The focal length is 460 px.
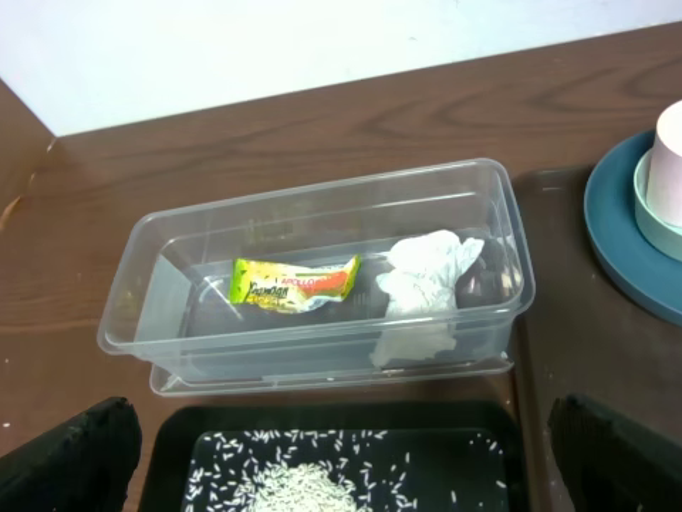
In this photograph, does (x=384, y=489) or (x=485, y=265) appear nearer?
(x=384, y=489)

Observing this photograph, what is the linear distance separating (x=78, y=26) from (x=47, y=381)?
1.445 ft

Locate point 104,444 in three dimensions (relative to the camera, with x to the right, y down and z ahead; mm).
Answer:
(-43, 34, 83)

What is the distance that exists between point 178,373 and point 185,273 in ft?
0.349

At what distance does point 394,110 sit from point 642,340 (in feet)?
1.212

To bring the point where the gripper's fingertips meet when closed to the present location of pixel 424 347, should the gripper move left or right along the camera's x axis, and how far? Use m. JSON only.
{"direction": "right", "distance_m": 0.063}

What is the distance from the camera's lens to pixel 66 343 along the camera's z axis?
0.486 m

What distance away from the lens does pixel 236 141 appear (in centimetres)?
61.4

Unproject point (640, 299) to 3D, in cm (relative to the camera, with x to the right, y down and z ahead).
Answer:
(22.6, 3.3, 34.6)

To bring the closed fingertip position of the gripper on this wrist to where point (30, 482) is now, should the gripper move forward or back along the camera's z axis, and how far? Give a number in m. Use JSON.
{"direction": "back", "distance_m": 0.030}

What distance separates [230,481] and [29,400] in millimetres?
246

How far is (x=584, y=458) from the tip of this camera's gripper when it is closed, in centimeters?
4.7

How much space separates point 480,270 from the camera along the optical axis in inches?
15.72

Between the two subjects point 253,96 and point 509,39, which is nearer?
point 509,39

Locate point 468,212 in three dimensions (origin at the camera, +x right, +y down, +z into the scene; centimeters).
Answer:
(10.8, -3.7, 39.1)

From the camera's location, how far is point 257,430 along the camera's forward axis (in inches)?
14.83

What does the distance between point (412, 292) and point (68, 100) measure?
61.0 centimetres

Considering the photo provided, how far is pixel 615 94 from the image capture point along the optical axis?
0.496 meters

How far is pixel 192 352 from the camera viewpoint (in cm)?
34.5

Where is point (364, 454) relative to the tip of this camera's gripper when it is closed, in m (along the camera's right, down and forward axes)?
(0.018, 0.115, 0.251)

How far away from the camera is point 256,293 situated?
0.433 meters

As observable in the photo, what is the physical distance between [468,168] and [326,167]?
225 millimetres

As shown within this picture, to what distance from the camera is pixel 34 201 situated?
65.3 cm

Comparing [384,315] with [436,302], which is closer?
[436,302]

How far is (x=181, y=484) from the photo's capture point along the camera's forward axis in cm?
36.3

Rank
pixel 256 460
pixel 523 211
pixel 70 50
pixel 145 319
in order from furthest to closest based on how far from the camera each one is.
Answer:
pixel 70 50 > pixel 523 211 > pixel 145 319 > pixel 256 460

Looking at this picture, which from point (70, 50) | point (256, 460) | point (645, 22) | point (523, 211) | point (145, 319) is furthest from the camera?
point (70, 50)
